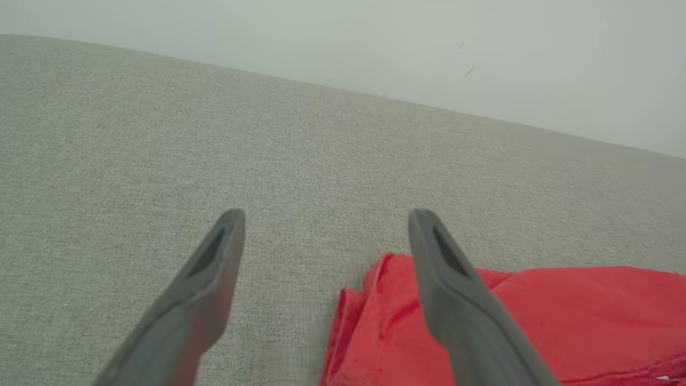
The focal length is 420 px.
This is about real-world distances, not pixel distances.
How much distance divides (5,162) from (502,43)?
624mm

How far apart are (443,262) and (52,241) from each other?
0.720 feet

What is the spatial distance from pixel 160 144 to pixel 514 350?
28.3 centimetres

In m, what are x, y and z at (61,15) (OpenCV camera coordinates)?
(-0.375, -0.236, 0.511)

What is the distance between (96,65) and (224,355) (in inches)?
11.94

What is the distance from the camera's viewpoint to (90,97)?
0.316 metres

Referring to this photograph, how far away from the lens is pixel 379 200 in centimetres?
30.7

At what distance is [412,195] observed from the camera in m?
0.322

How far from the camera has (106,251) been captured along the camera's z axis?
0.715 feet

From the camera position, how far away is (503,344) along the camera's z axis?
0.226 ft

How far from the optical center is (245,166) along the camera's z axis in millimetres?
297

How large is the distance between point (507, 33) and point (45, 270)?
63.2cm

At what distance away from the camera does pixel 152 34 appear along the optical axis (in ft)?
1.784

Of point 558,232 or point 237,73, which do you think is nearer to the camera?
point 558,232

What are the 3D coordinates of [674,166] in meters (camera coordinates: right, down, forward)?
(0.458, -0.037, 0.580)

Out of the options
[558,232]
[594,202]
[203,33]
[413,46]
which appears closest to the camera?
[558,232]

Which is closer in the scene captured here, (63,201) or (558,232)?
(63,201)

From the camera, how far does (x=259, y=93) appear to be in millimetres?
396

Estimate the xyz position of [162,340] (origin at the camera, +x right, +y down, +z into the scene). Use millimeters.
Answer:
(-31, 25, 70)

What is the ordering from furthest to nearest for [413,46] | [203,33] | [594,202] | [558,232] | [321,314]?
1. [413,46]
2. [203,33]
3. [594,202]
4. [558,232]
5. [321,314]

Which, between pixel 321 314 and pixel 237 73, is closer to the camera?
pixel 321 314

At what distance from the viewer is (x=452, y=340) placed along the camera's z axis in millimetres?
78

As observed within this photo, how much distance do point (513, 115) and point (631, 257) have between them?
0.413 meters
